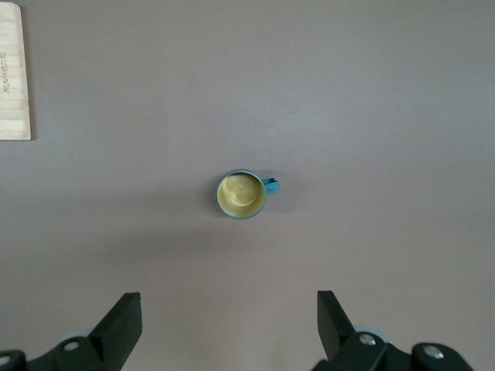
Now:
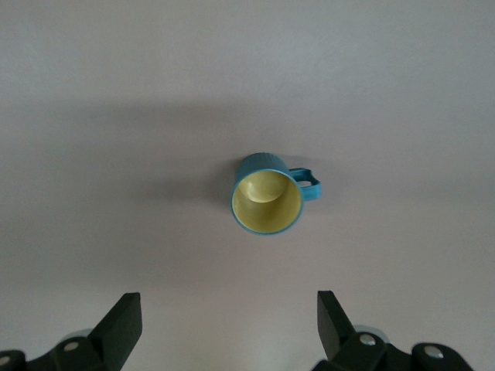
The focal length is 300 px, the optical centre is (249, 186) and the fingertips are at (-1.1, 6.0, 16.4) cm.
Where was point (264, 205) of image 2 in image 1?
[243, 207]
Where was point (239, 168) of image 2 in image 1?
[223, 180]
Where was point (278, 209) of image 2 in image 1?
[253, 206]
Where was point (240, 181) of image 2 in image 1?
[222, 182]
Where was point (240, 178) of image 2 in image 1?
[222, 180]
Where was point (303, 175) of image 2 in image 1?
[269, 181]
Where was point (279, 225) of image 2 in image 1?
[252, 213]
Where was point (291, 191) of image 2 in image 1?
[261, 193]
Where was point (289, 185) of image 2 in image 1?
[260, 189]
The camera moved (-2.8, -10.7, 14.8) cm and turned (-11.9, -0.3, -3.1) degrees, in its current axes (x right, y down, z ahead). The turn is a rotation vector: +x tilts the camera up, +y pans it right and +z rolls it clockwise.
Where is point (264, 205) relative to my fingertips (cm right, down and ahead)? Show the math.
Same point in image 1: (243, 207)
Lens distortion: small
With the camera's turn undone = (243, 207) rotated by (11.9, 0.3, 3.1) degrees = (245, 144)
Shift in y = 144 - 205 = -61 px
Pixels from centre = 144 - 186 = -42 px
Depth = (focal length * move down - pixels from centre * move ahead) / shift = (300 * (-10.7) - (-42) * 14.8) / (-61) = (-3210 - (-621.6)) / (-61) = -2588.4 / (-61) = 42.4 cm
Right of the camera = (x - centre x) * depth / focal length = (264 - 249) * 42.4 / 300 = 2.1 cm
Down from the camera = (y - centre y) * depth / focal length = (205 - 186) * 42.4 / 300 = 2.7 cm
Offset = (right, down, depth) - fingertips = (2.1, 2.7, 42.4) - (-1.1, 6.0, 16.4) = (3.2, -3.3, 26.0) cm
Between the fingers? no
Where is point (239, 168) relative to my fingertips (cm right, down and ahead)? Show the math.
Same point in image 1: (223, 180)
Lens distortion: small
With the camera's turn undone = (223, 180) rotated by (11.9, 0.3, 3.1) degrees = (226, 115)
Shift in y = 115 - 168 = -53 px
Pixels from centre = 115 - 186 = -71 px
Depth = (focal length * move down - pixels from centre * move ahead) / shift = (300 * (-10.7) - (-71) * 14.8) / (-53) = (-3210 - (-1050.8)) / (-53) = -2159.2 / (-53) = 40.7 cm
Right of the camera = (x - centre x) * depth / focal length = (239 - 249) * 40.7 / 300 = -1.4 cm
Down from the camera = (y - centre y) * depth / focal length = (168 - 186) * 40.7 / 300 = -2.4 cm
Offset = (right, down, depth) - fingertips = (-1.4, -2.4, 40.7) - (-1.1, 6.0, 16.4) = (-0.3, -8.4, 24.3) cm
Between the fingers? no
